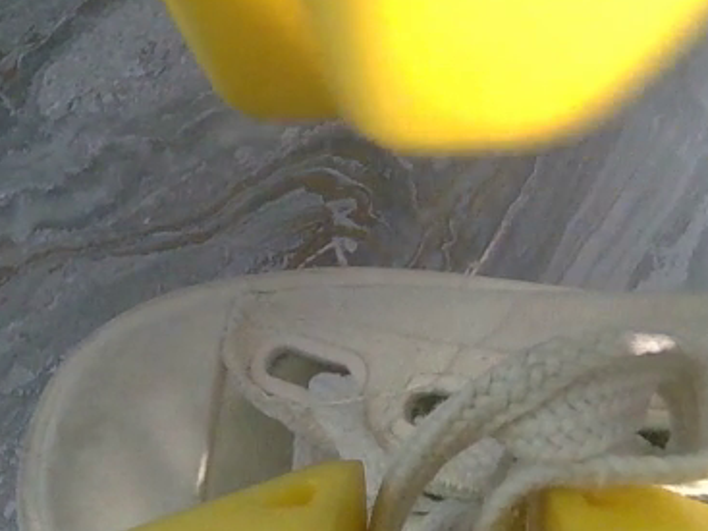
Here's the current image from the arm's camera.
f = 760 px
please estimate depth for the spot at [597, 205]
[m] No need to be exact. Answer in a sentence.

The distance from the camera to the spot at [597, 205] comes out to 0.19 m.

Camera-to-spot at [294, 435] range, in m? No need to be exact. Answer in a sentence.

The spot at [294, 435] appears at a camera distance of 0.14 m.

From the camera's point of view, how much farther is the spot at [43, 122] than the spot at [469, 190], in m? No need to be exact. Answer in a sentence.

The depth of the spot at [43, 122] exceeds that of the spot at [469, 190] by 0.06 m.

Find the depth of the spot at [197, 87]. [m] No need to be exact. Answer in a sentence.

The distance between the lens and the spot at [197, 87] is 0.25 m.

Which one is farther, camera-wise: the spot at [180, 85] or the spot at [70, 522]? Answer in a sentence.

As for the spot at [180, 85] and the spot at [70, 522], the farther away is the spot at [180, 85].

